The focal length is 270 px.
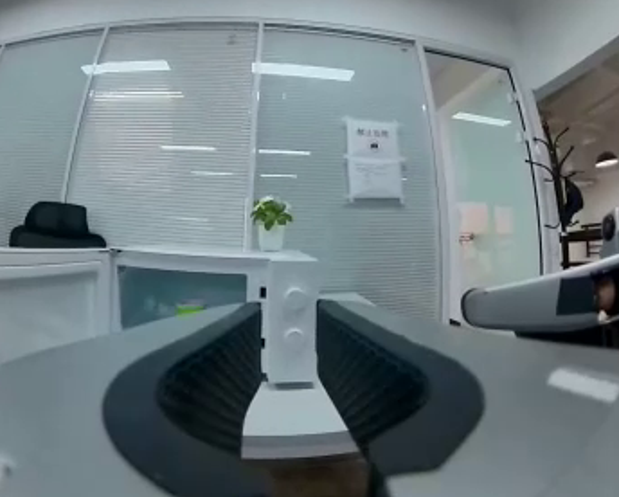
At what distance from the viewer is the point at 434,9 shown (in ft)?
4.800

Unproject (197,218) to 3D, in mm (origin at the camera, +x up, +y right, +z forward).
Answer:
(132, -562, 1294)

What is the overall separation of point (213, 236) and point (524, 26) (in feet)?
9.722

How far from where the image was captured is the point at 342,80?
1.380 metres

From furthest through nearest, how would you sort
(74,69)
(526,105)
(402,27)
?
(526,105) → (402,27) → (74,69)

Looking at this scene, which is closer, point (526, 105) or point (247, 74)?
point (247, 74)

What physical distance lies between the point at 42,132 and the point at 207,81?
1.097 meters

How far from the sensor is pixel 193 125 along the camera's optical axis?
1.257 metres

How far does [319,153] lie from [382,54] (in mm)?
838

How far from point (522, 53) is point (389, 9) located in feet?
4.298

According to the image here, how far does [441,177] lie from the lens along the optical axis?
1505 millimetres

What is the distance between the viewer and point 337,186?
1405mm

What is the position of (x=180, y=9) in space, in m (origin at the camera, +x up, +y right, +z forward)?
(1.453, -0.821, 1.154)

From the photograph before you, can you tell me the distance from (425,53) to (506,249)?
57.86 inches

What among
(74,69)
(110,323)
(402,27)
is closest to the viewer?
(110,323)

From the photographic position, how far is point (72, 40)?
1.050 metres

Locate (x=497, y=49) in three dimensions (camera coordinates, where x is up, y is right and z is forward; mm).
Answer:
(1505, 1604, 1579)

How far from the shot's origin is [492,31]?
1566 mm

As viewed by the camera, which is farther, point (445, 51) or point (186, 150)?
point (445, 51)

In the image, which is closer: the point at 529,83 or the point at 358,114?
the point at 358,114

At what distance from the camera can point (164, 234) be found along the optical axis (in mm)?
1272

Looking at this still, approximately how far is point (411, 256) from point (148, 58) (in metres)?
1.929

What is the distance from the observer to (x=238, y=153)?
1.307 m
